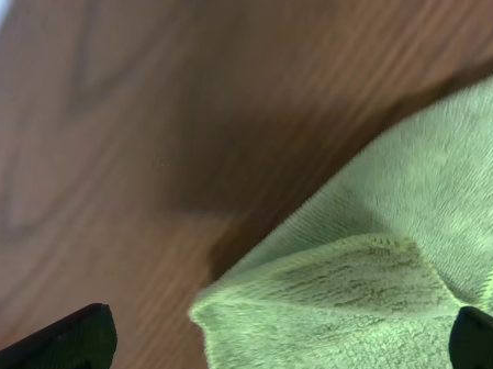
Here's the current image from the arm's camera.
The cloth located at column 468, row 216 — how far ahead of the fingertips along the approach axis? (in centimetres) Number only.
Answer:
5.1
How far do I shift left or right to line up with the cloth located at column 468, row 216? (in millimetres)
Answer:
right by 75
